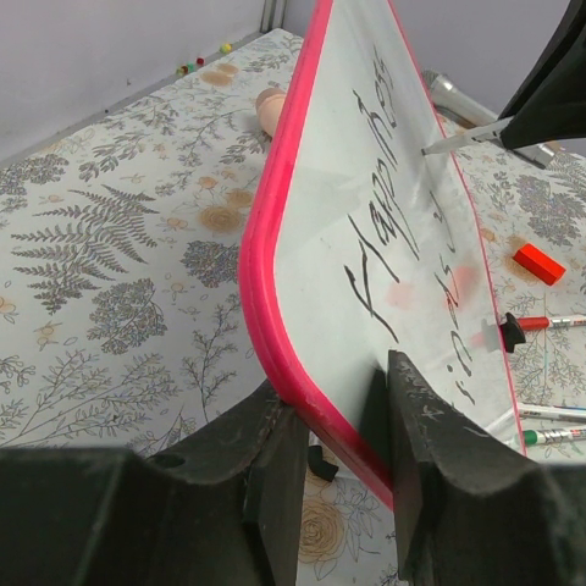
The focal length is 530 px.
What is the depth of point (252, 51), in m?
0.77
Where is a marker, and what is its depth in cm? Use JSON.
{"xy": [536, 436], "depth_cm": 39.2}
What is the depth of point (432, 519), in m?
0.06
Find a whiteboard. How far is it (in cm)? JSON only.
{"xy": [364, 267], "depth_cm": 16.3}
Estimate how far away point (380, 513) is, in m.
0.33
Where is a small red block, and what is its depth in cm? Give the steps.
Pixel: (529, 256)
Opposite edges: (519, 249), (559, 278)
Apparent span = sqrt((559 - 519)^2 + (278 - 249)^2) = 49 px
Actual span: about 5.0 cm
Distance = focal length * actual span / apparent span = 530 * 5.0 / 49 = 54.1 cm
